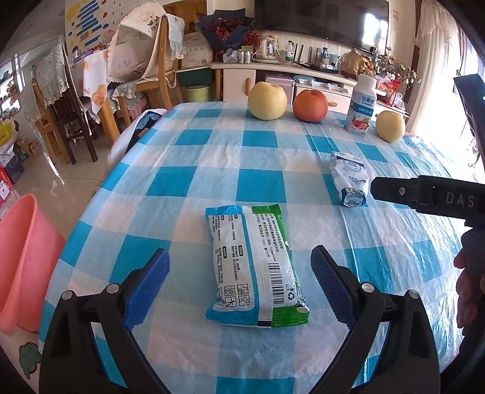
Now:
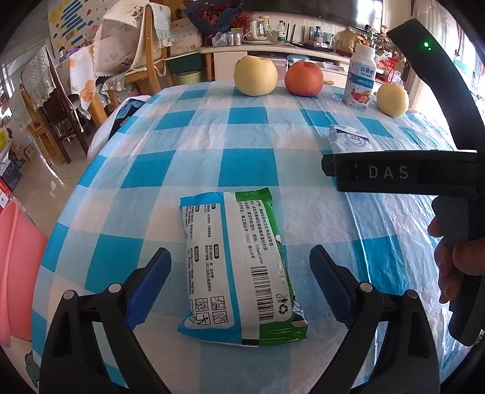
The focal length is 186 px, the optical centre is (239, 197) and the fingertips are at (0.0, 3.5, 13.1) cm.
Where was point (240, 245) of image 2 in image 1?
[259, 247]
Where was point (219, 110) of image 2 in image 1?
[234, 132]
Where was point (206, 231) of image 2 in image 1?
[231, 235]
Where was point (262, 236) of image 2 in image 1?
[274, 241]
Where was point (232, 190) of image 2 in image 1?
[249, 204]
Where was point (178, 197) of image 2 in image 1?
[203, 207]
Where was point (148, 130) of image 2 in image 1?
[169, 144]
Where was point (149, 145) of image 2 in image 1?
[171, 158]
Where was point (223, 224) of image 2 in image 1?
[244, 230]
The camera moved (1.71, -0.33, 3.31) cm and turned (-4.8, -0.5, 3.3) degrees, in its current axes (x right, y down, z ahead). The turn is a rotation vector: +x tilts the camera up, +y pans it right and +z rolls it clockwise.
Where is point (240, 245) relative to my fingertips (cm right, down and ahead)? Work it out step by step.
In image 1: (259, 247)
Lens distortion: small
With the camera's turn undone = (259, 247) rotated by (4.8, 0.5, -3.3) degrees = (263, 229)
Shift in x = 263 - 240 = 23 px
Pixels from centre = 263 - 239 = 24 px
Depth = (focal length × move right - pixels from centre × move ahead) / shift = (186 × 1.71 - 24 × 3.31) / 23 = (318.06 - 79.44) / 23 = 238.62 / 23 = 10.4 cm
Right of the camera = (x - centre x) × depth / focal length = (240 - 239) × 10.4 / 186 = 0.1 cm
Down from the camera = (y - centre y) × depth / focal length = (245 - 197) × 10.4 / 186 = 2.7 cm
From the fingertips = (right, down, depth) - fingertips = (0.1, 2.7, 10.4) - (0.0, 3.5, 13.1) = (0.1, -0.8, -2.7) cm
Would the fingertips close on that exact spot? maybe
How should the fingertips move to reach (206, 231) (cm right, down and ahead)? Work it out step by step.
In image 1: (231, 235)
Lens distortion: small
With the camera's turn undone = (231, 235) rotated by (4.8, 0.5, -3.3) degrees = (234, 219)
Shift in x = 234 - 206 = 28 px
Pixels from centre = 234 - 239 = -5 px
Depth = (focal length × move right - pixels from centre × move ahead) / shift = (186 × 1.71 - (-5) × 3.31) / 28 = (318.06 - (-16.55)) / 28 = 334.61 / 28 = 12.0 cm
Right of the camera = (x - centre x) × depth / focal length = (206 - 239) × 12.0 / 186 = -2.1 cm
Down from the camera = (y - centre y) × depth / focal length = (231 - 197) × 12.0 / 186 = 2.2 cm
From the fingertips = (right, down, depth) - fingertips = (-2.1, 2.2, 12.0) - (0.0, 3.5, 13.1) = (-2.1, -1.3, -1.1) cm
Would the fingertips close on that exact spot? maybe
